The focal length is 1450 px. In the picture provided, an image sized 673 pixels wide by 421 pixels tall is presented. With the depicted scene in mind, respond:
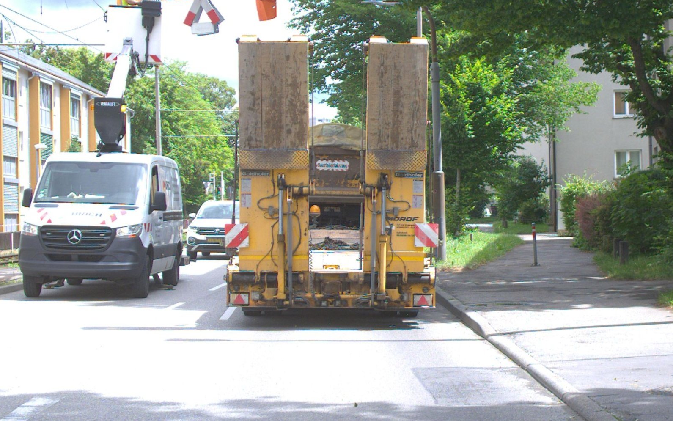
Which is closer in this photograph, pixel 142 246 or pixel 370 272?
pixel 370 272

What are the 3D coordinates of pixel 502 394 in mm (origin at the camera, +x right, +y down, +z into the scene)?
(1349, 1490, 11760)

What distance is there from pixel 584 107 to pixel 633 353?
4942 cm

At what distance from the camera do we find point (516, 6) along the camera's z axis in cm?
2335

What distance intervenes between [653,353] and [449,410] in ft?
11.7

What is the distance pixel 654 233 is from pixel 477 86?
39.2 ft

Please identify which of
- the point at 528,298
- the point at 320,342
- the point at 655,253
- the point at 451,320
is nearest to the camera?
the point at 320,342

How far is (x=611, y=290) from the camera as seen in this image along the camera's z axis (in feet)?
73.1

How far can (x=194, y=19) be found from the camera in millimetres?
31183

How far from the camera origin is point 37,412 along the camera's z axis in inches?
416

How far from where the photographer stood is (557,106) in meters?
55.8

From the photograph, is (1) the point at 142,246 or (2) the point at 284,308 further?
(1) the point at 142,246

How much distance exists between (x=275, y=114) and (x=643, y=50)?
10.8 meters

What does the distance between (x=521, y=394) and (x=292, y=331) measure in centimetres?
614

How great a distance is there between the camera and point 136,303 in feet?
70.3

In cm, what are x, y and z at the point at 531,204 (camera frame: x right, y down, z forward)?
(994, -32, 7367)

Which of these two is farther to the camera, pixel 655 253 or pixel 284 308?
pixel 655 253

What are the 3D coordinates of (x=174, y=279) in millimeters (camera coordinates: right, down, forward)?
(-2792, 1186, 24981)

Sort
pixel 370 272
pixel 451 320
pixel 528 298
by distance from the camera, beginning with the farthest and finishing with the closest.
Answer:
1. pixel 528 298
2. pixel 451 320
3. pixel 370 272

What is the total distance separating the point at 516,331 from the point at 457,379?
397 cm

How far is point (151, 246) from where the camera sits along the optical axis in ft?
72.2

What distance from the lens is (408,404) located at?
436 inches

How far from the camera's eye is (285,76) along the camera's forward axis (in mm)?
16788
